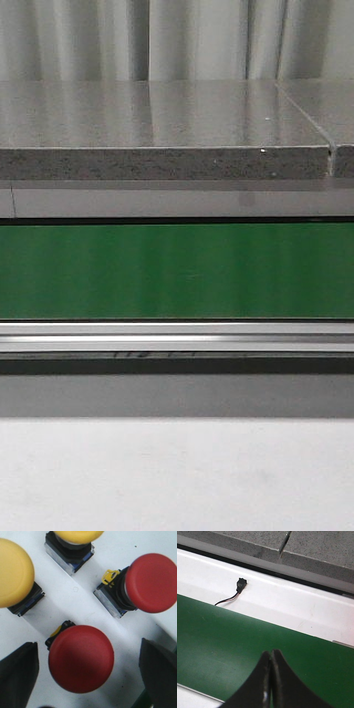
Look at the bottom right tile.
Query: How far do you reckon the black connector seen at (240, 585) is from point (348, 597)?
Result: 27.2 cm
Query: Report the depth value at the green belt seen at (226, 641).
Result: 31.6 cm
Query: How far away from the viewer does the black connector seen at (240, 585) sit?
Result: 45.2 cm
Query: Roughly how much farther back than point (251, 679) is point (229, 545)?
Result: 35.7 cm
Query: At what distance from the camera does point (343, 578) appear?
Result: 39.7 cm
